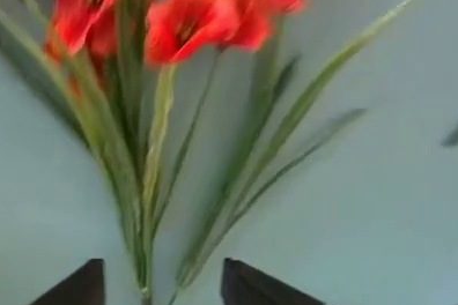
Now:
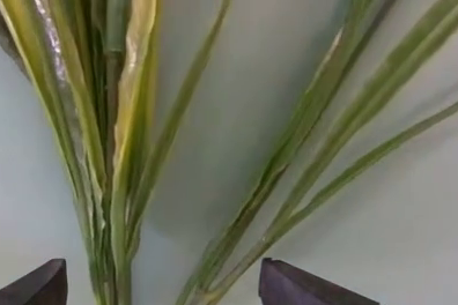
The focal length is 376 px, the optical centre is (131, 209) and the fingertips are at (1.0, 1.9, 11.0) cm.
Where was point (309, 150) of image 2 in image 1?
[241, 182]
